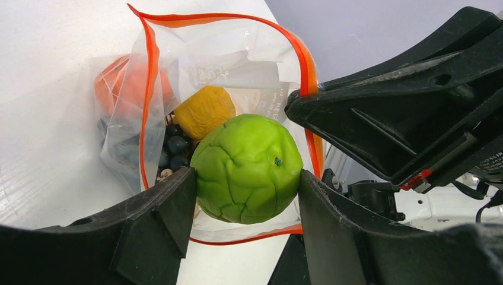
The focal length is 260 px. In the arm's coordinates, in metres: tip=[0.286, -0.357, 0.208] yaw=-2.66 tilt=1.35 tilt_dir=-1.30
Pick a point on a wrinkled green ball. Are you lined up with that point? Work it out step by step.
Wrinkled green ball: at (247, 160)
Where the gripper would land, going straight down: (246, 173)
Offset right in the image ≈ -0.016 m
Offset up in the image ≈ 0.000 m
Image right, in the arm's axes = (cos(yaw), sin(yaw)) = (cos(-2.66), sin(-2.66)) = (-0.886, -0.463)
Image up, in the arm's axes = (-sin(yaw), cos(yaw)) = (0.463, -0.886)
Move = offset right × image right + offset up × image up = -0.016 × (-0.886, -0.463) + 0.000 × (0.463, -0.886) = (0.014, 0.007) m
Target = tip + move = (0.286, -0.357) + (0.014, 0.007) = (0.300, -0.350) m
Distance to move = √(0.014² + 0.007²) = 0.016 m
Lined up (within 0.02 m)? 0.016 < 0.02, so yes
